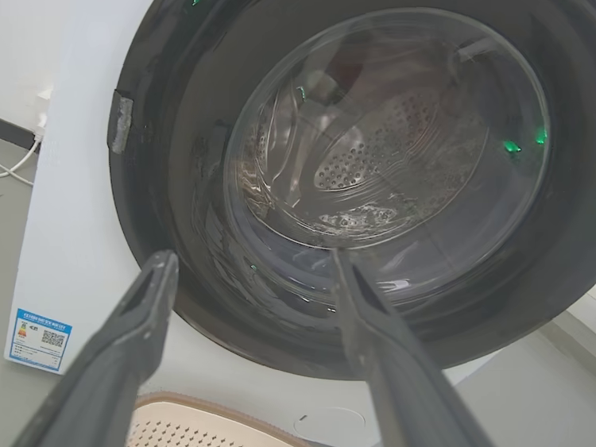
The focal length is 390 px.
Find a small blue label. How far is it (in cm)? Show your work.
Pixel: (39, 340)
Edge pixels: (11, 333), (65, 349)
Apparent size = √((65 − 11)² + (349 − 333)²) = 56 px
Actual size ≈ 7.3 cm
Distance = focal length × actual size / apparent size = 390 × 7.3 / 56 = 50.8 cm
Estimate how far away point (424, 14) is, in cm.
30.3
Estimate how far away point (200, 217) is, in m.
0.39
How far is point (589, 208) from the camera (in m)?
0.37
